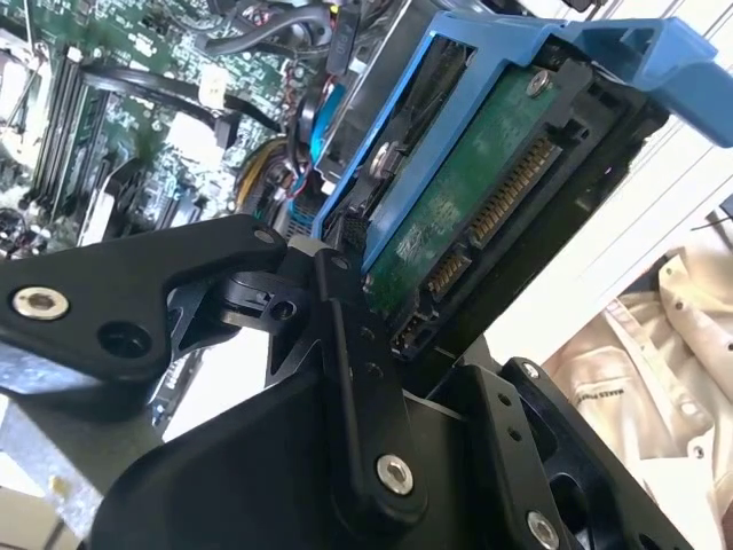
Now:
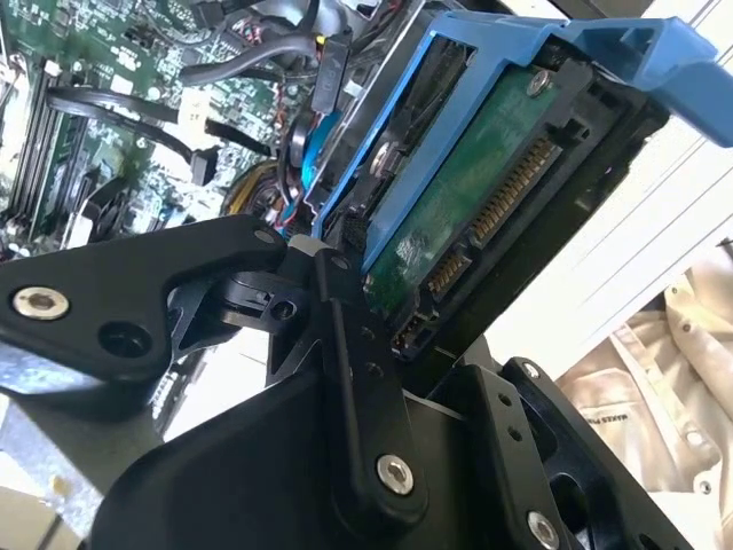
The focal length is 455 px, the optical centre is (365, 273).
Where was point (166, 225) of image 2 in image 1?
[179, 206]
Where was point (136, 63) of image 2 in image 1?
[152, 49]
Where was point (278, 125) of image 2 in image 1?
[286, 106]
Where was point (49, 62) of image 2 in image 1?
[72, 48]
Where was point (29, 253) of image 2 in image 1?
[50, 235]
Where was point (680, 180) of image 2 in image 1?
[667, 155]
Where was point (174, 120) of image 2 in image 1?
[195, 96]
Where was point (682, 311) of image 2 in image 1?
[674, 290]
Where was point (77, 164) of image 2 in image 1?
[95, 147]
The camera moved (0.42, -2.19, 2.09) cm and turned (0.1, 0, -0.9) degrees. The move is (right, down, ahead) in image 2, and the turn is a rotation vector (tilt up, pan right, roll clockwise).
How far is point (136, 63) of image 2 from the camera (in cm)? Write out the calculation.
Match in image 1: (152, 49)
Lens distortion: small
Corrected for the turn = (152, 49) rotated by (-0.1, 0, 0.9) degrees = (156, 47)
Disparity in x = 156 - 136 = 20 px
Pixels from centre = 156 - 365 = -209 px
Depth = (focal length * move right - pixels from centre * move ahead) / disparity = (455 * 0.42 - (-209) * 2.09) / 20 = (191.1 - (-436.81)) / 20 = 627.91 / 20 = 31.4 cm
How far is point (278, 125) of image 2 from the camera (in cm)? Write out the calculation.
Match in image 1: (286, 106)
Lens distortion: small
Corrected for the turn = (286, 106) rotated by (-0.1, 0, 0.9) degrees = (289, 106)
Disparity in y = 106 - 125 = -19 px
Pixels from centre = 106 - 273 = -167 px
Depth = (focal length * move down - pixels from centre * move ahead) / disparity = (455 * (-2.19) - (-167) * 2.09) / (-19) = (-996.45 - (-349.03)) / (-19) = -647.42 / (-19) = 34.1 cm
